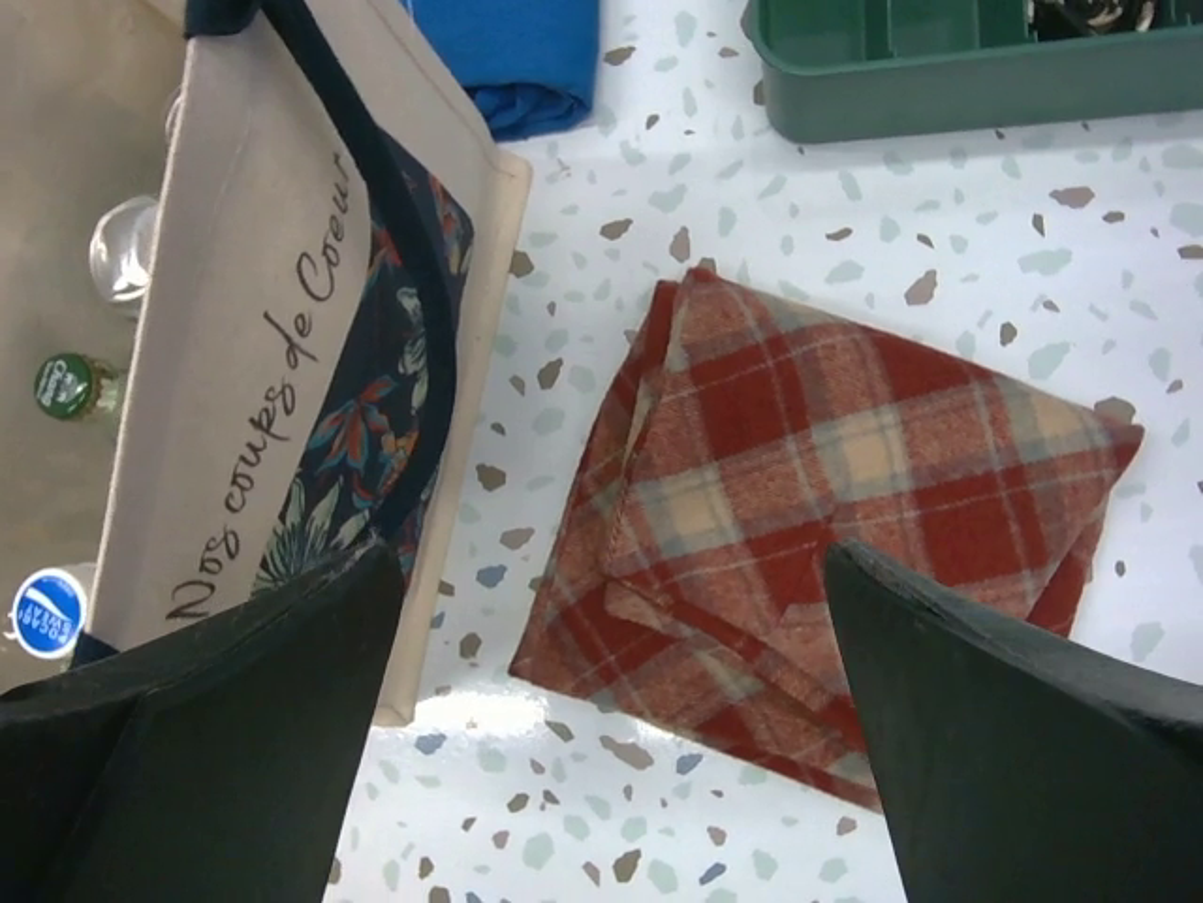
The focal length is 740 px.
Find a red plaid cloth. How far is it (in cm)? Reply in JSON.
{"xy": [846, 490], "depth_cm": 36.4}
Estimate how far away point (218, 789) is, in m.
0.08
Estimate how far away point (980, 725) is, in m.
0.09
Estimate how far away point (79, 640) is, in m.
0.18
